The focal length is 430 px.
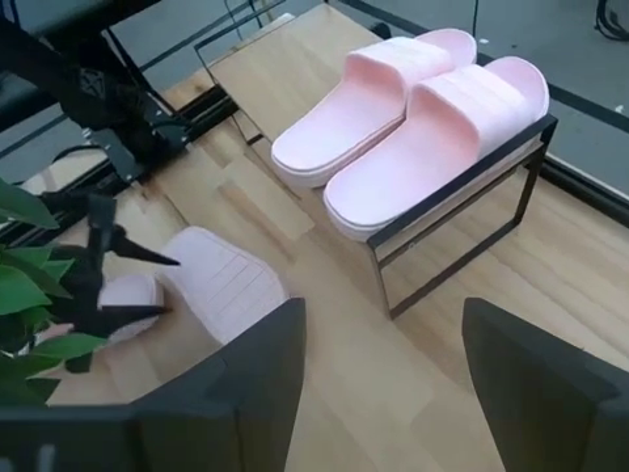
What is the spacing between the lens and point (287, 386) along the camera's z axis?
0.083 m

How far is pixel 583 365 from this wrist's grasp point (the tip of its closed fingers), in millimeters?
49

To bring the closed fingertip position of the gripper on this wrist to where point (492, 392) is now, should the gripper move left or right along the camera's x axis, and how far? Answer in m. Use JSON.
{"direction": "right", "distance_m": 0.018}

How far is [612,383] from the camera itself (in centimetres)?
6.0

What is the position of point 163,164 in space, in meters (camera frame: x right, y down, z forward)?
(-0.253, -0.120, 0.739)

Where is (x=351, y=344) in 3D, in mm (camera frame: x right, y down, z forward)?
(44, 124, 483)

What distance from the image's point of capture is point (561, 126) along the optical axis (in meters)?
1.606

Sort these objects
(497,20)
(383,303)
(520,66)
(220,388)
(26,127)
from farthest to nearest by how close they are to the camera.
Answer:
(497,20)
(26,127)
(383,303)
(520,66)
(220,388)

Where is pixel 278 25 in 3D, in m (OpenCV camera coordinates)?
(-0.050, -0.304, 0.619)

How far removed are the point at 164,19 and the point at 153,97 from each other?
2479 millimetres

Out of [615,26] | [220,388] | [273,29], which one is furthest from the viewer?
[615,26]

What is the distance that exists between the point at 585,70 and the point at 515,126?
5.937 feet

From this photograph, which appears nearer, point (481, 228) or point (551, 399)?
point (551, 399)

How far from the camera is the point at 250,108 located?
0.528m

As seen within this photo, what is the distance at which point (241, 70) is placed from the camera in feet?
1.898

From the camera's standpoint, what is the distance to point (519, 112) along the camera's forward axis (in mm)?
354

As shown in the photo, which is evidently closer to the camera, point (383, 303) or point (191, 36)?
point (383, 303)

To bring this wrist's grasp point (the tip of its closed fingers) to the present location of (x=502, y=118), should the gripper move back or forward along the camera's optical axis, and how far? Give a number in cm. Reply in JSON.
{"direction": "forward", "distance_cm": 24.0}

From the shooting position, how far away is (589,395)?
0.188 ft

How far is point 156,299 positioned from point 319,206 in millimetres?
250

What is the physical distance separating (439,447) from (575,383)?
39.4 cm

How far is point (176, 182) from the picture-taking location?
28.19 inches

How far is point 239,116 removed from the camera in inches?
30.30

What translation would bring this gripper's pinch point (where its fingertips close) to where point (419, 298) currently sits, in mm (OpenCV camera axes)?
(104, 54, 380)

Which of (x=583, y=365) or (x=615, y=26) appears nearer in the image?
(x=583, y=365)

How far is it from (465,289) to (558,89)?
5.419 ft

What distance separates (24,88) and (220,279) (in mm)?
693
